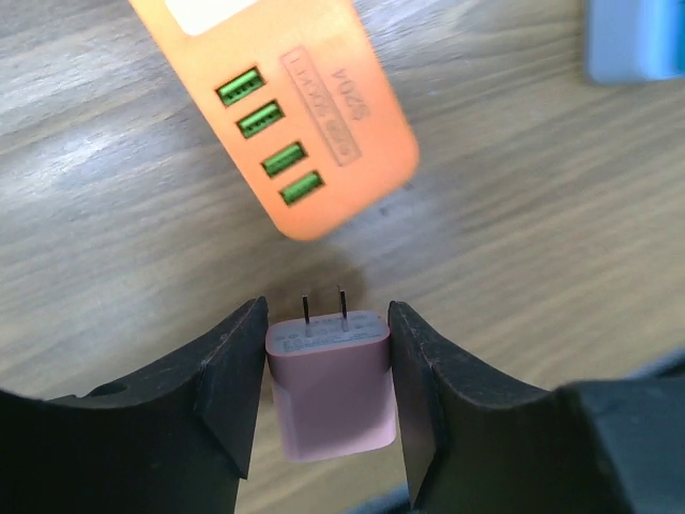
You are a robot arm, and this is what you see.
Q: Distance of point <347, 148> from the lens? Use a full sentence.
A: The estimated depth of point <347, 148> from the camera is 11.9 cm.
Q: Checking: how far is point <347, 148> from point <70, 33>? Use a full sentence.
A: The distance separating point <347, 148> and point <70, 33> is roughly 8.8 cm.
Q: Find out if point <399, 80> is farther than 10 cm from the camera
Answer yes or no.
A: yes
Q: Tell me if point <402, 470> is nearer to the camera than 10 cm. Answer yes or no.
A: no
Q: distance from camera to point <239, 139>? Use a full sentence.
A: Point <239, 139> lies at roughly 11.2 cm from the camera.
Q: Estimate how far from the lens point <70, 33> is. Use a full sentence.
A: From the lens, point <70, 33> is about 12.1 cm away.
